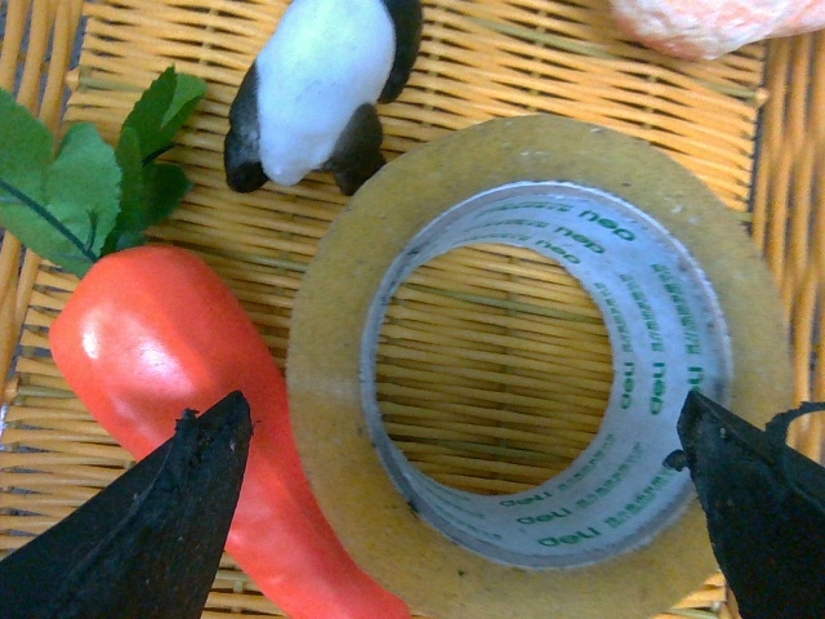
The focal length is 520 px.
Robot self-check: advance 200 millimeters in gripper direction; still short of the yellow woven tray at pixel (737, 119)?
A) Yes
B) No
B
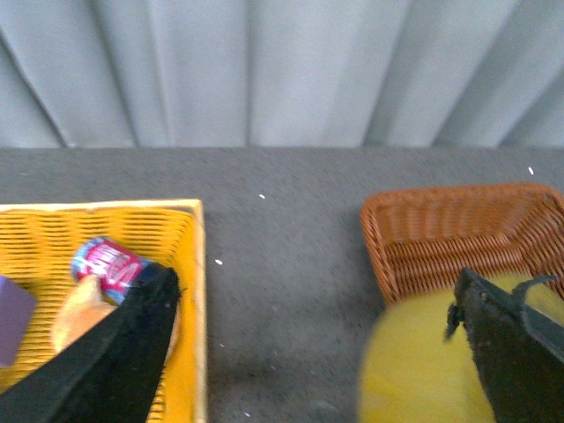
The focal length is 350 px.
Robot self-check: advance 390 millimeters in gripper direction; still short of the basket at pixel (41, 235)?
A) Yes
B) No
B
